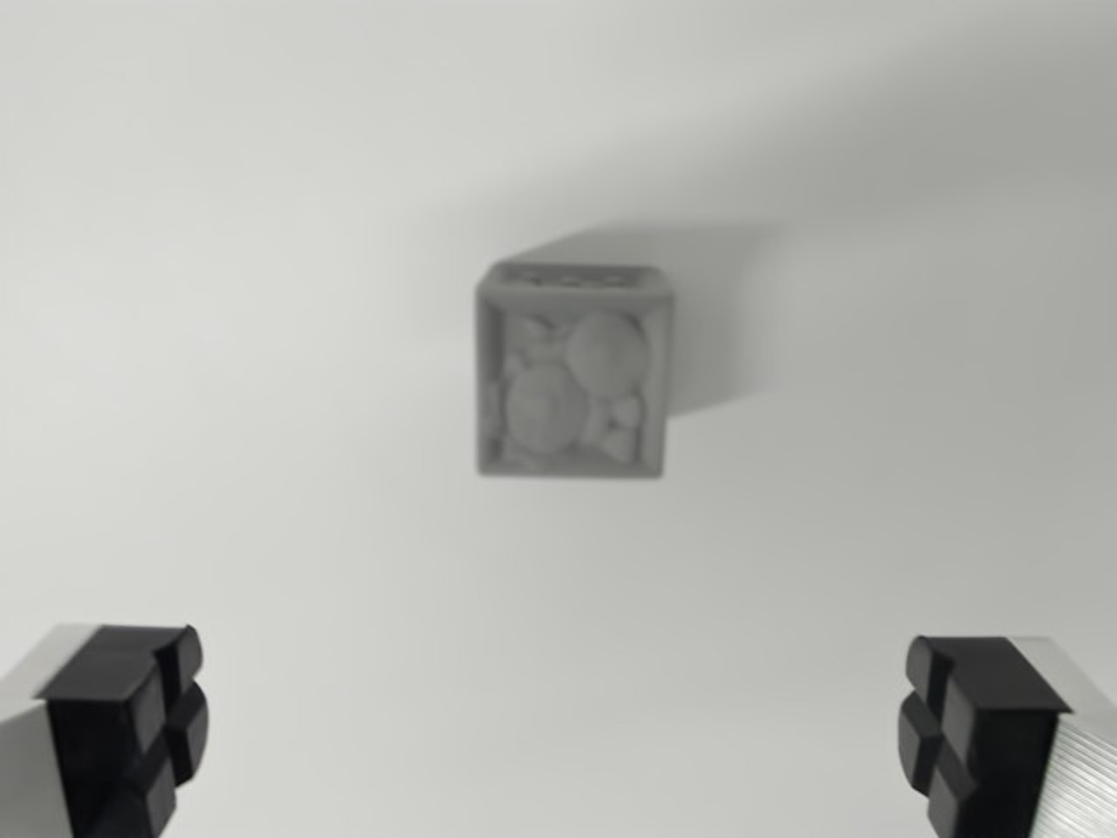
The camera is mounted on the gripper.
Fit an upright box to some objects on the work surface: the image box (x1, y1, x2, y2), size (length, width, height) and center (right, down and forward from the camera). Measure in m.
- gray toy block: [476, 262, 674, 477], [0.054, 0.052, 0.052], [0.004, -0.018, 0.267] m

